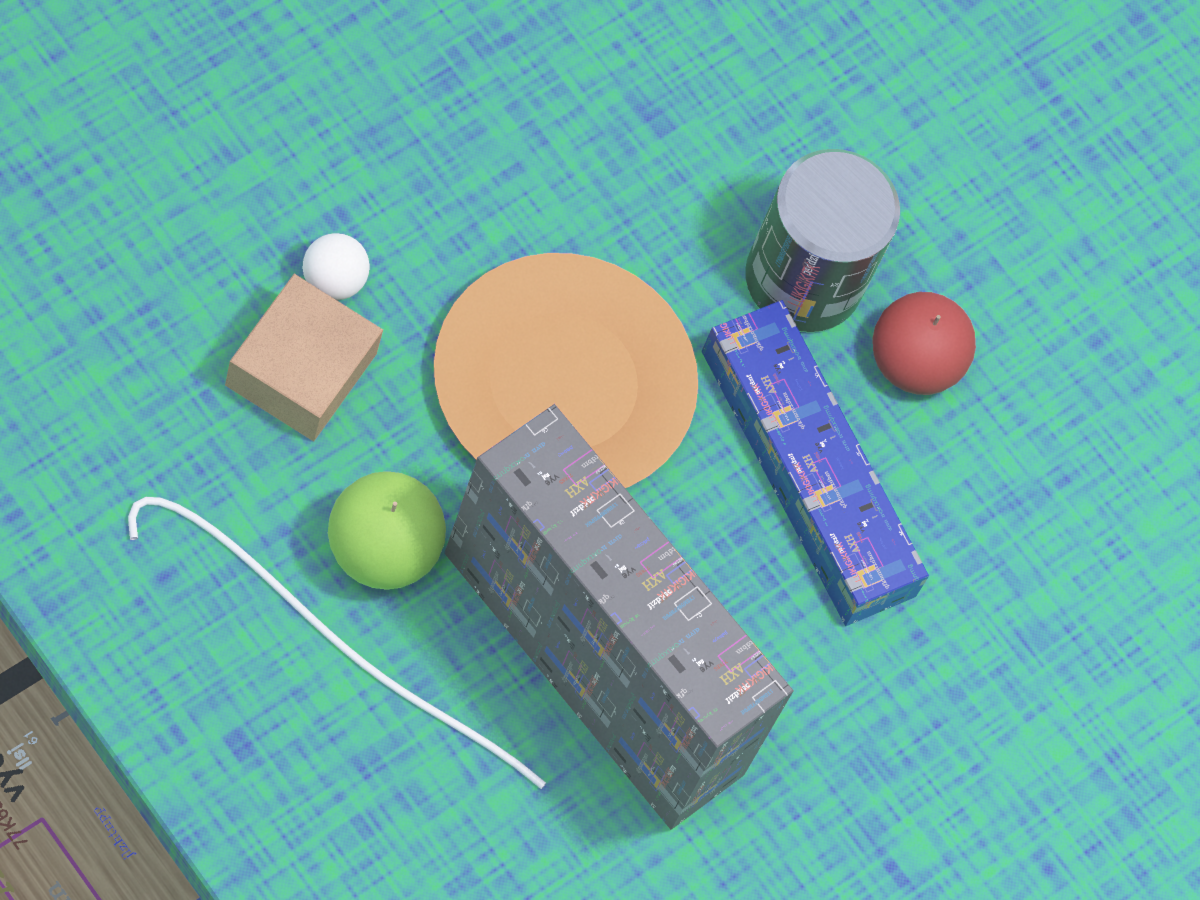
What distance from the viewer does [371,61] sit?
8.923 ft

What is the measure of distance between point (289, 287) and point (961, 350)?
40.4 cm

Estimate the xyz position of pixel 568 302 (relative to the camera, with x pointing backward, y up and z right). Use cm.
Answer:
(-267.0, 8.9, -1.9)

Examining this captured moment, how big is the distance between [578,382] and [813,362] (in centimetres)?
14.1

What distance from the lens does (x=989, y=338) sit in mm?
2713

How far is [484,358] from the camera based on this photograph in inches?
104.22

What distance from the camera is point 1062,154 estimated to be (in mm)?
2771

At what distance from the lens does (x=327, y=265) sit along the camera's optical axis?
2.62 metres

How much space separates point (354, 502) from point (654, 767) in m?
0.23

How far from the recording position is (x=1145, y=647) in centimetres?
264.9

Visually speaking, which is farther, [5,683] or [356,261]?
[5,683]

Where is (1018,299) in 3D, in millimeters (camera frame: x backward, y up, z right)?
(-2727, 93, 258)

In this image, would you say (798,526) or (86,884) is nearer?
(798,526)

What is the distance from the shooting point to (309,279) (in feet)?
8.63

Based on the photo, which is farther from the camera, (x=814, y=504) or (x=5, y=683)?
(x=5, y=683)

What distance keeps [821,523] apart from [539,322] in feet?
0.70

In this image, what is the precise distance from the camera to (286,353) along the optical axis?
2.59 m
